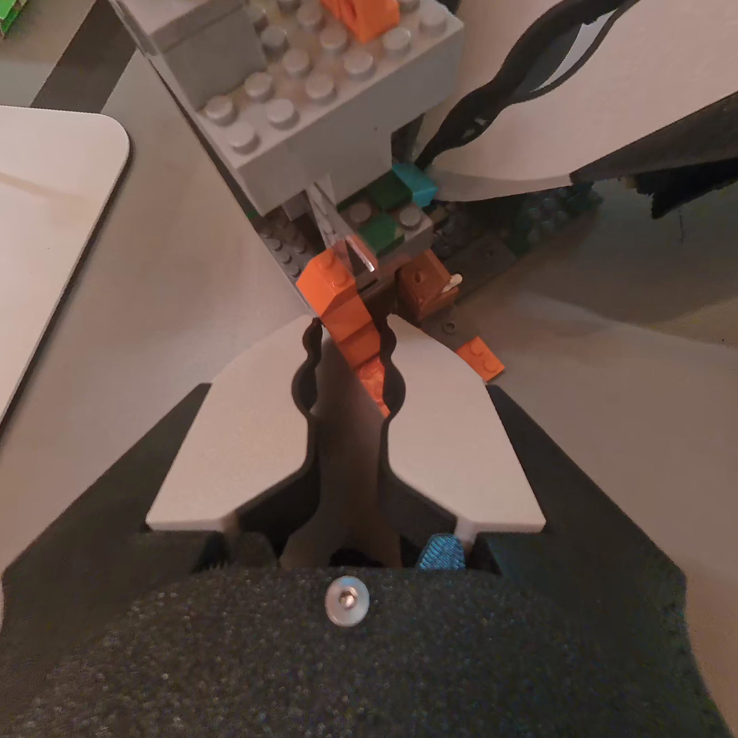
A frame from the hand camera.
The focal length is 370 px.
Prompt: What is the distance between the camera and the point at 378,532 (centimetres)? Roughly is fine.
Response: 13cm

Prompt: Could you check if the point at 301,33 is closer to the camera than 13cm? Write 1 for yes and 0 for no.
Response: 1

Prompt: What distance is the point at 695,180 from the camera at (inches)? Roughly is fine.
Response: 5in

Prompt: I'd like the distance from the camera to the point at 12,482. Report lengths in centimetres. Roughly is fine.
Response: 15cm

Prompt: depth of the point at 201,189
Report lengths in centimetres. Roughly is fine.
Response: 18cm

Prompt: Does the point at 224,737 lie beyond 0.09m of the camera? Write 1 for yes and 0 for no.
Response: 0

